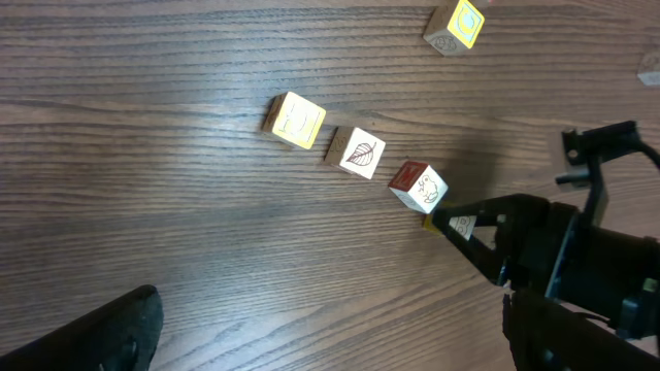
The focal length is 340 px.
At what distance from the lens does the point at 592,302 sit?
0.210 meters

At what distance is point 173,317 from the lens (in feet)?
0.785

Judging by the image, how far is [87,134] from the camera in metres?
0.202

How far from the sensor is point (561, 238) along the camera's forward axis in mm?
204

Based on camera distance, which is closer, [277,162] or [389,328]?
[277,162]

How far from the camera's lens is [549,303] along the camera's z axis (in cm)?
7.8

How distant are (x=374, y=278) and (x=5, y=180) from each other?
26.8 centimetres

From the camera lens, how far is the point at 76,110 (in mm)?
198

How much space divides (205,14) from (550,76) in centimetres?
34.6

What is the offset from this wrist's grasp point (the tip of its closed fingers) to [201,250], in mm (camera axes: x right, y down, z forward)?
(-92, 13, 145)

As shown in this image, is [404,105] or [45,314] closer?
[45,314]

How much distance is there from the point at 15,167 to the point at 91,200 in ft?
0.133

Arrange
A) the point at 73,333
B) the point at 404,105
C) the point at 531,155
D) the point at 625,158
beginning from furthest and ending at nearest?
1. the point at 625,158
2. the point at 531,155
3. the point at 404,105
4. the point at 73,333

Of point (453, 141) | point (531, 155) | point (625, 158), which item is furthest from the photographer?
point (625, 158)

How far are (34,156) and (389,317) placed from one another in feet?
0.976

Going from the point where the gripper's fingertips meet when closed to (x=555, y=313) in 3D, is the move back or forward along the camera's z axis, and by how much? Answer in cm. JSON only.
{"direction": "back", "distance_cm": 2.1}

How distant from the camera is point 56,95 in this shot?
0.194 meters

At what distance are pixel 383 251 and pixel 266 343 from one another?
125mm

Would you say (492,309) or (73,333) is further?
(492,309)

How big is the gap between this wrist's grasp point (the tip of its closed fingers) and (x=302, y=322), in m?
0.205

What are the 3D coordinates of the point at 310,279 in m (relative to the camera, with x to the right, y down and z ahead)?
(-0.017, 0.078, 0.279)

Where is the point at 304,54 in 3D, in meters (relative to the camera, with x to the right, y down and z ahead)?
(-0.020, -0.098, 0.248)

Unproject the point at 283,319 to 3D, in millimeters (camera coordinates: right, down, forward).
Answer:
(-40, 110, 274)

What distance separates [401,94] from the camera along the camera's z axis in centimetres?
28.6

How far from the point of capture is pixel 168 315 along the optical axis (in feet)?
0.779

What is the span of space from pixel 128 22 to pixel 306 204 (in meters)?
0.168

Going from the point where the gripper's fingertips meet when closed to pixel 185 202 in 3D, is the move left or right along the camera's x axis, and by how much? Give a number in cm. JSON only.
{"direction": "left", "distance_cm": 10.0}
